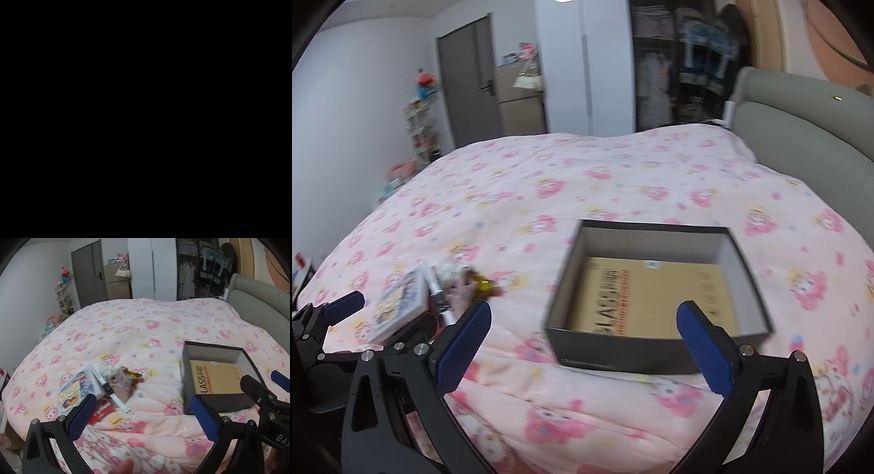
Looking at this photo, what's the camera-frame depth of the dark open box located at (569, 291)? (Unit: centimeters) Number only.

35.4

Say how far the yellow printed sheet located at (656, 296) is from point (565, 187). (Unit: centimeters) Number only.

44.5

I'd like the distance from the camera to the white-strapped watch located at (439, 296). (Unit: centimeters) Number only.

36.5

